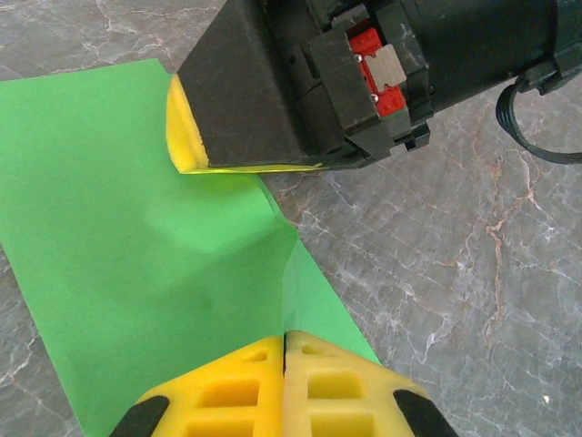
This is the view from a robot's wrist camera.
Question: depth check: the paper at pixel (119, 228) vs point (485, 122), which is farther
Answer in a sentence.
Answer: Point (485, 122) is further away.

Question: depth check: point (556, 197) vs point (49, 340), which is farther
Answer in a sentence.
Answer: Point (556, 197) is further away.

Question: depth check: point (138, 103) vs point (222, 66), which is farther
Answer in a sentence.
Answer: Point (138, 103) is further away.

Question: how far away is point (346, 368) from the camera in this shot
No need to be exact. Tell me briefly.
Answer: 3 in or so.

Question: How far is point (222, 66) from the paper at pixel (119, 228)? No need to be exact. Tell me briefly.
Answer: About 3 in.

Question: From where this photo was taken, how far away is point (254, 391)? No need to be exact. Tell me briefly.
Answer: Close to 3 in.

